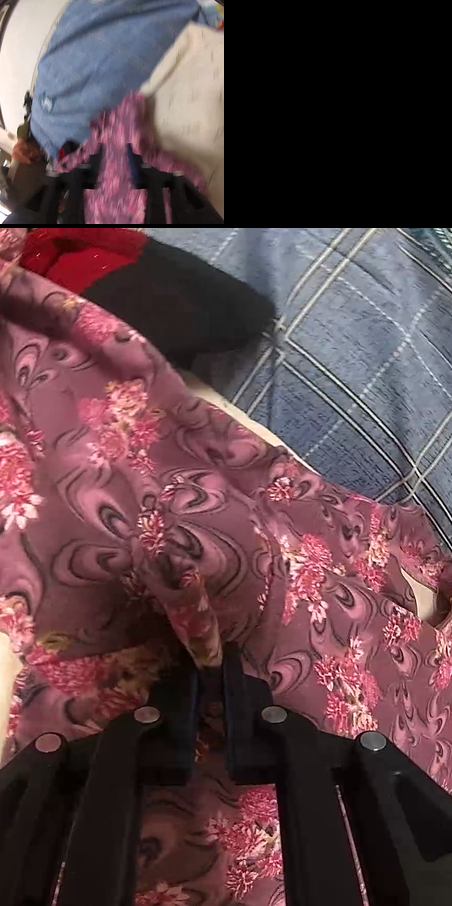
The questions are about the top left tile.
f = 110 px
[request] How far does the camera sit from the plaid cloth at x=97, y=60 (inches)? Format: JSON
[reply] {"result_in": 12.4}
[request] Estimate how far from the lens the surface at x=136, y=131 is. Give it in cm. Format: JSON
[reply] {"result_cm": 19.0}
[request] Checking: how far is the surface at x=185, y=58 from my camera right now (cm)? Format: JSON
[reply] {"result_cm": 18.7}
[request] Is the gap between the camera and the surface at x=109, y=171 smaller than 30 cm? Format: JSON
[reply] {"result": true}
